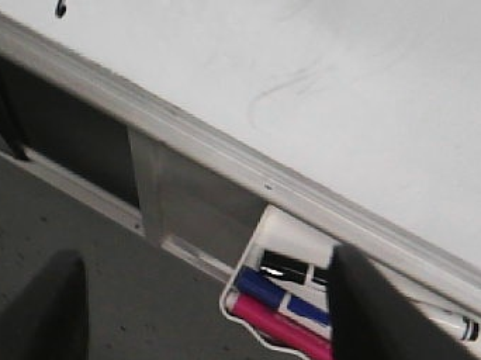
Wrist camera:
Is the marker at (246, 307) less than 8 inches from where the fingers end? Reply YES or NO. NO.
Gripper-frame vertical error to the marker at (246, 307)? 8.0 inches down.
